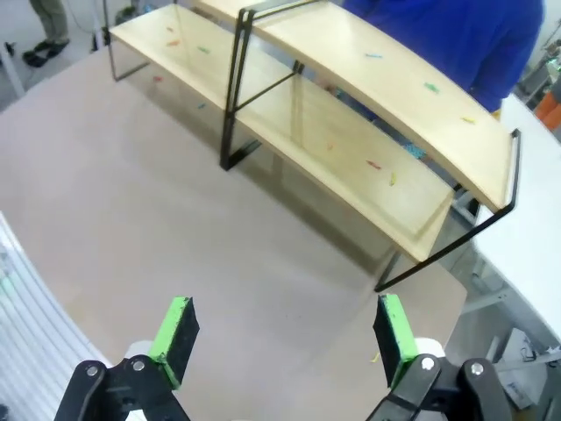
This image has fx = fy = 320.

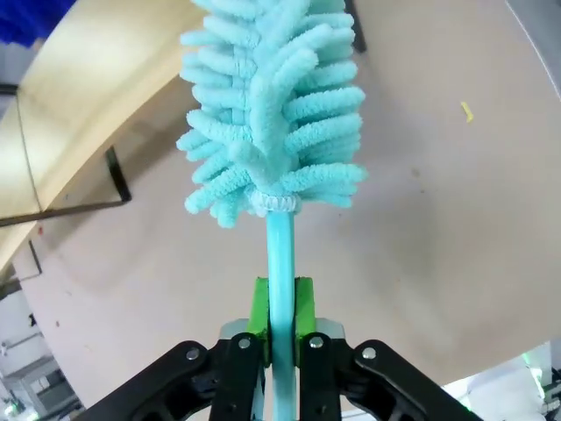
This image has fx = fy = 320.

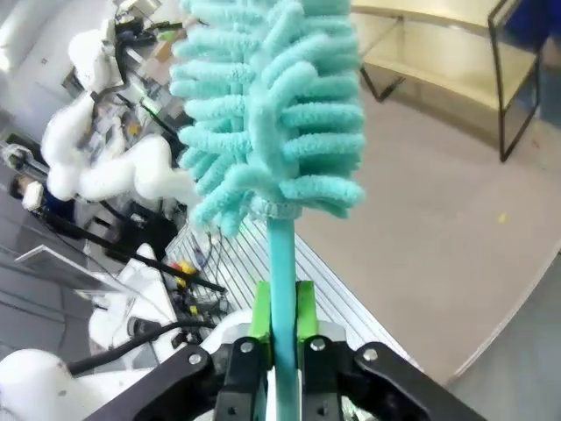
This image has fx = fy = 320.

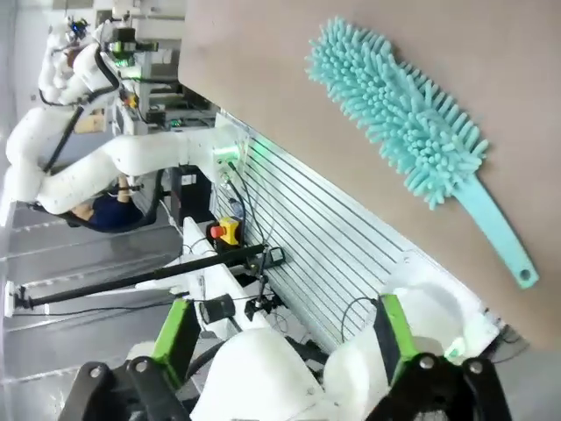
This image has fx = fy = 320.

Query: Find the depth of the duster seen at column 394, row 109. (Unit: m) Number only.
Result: 0.347
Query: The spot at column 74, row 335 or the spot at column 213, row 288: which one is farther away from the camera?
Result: spot at column 74, row 335
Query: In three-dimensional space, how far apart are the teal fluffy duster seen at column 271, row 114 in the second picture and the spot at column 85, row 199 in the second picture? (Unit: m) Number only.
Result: 0.540
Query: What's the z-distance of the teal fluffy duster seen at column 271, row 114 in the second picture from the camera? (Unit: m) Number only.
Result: 0.096
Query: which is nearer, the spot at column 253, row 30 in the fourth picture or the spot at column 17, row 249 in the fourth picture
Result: spot at column 253, row 30 in the fourth picture
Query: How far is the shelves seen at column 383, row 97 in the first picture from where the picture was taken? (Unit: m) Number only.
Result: 0.343
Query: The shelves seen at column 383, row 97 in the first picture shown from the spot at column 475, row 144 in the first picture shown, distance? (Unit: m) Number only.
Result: 0.139
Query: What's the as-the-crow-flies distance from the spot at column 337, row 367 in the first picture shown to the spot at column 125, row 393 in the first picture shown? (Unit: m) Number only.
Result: 0.514
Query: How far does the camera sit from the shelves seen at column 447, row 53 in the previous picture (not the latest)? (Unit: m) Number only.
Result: 0.560
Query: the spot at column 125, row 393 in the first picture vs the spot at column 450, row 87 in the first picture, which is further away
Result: spot at column 450, row 87 in the first picture
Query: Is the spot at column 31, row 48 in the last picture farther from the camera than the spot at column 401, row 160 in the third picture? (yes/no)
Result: Yes.
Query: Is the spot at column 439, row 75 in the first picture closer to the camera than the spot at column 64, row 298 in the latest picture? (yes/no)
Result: Yes.
